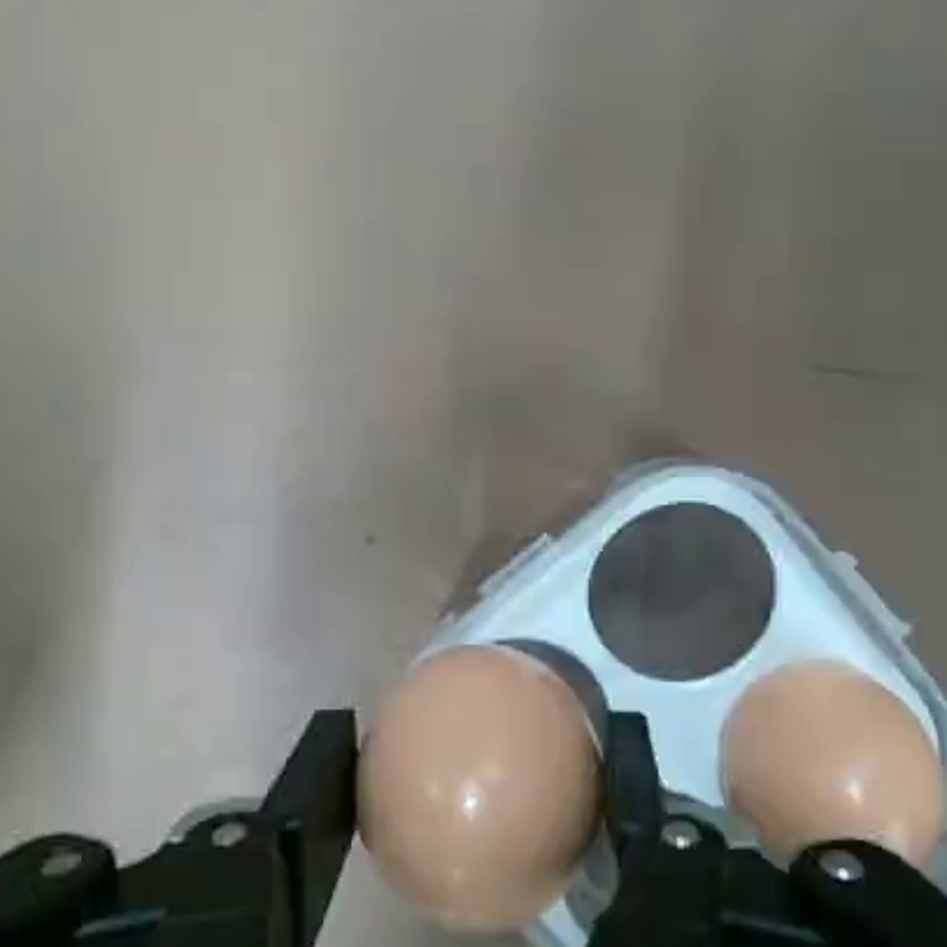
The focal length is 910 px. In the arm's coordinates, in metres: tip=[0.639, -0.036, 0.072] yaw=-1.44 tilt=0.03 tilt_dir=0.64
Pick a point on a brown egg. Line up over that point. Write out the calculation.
Brown egg: pixel (478, 796)
Where the gripper would land: (484, 763)
Error right in the picture: about 0.002 m
Error up in the picture: about 0.006 m (as if seen from straight overhead; perspective puts the point's pixel below the landing spot)
Picture right, in the arm's axes = (cos(yaw), sin(yaw)) = (cos(-1.44), sin(-1.44)) = (0.130, -0.991)
Picture up, in the arm's axes = (-sin(yaw), cos(yaw)) = (0.991, 0.130)
Move = error right * picture right + error up * picture up = 0.002 * (0.130, -0.991) + 0.006 * (0.991, 0.130) = (0.006, -0.001) m
Target = tip + move = (0.639, -0.036) + (0.006, -0.001) = (0.645, -0.037) m
Distance to move = sqrt(0.006^2 + (-0.001)^2) = 0.006 m
Lined up already (within 0.02 m)? 0.006 < 0.02, so yes
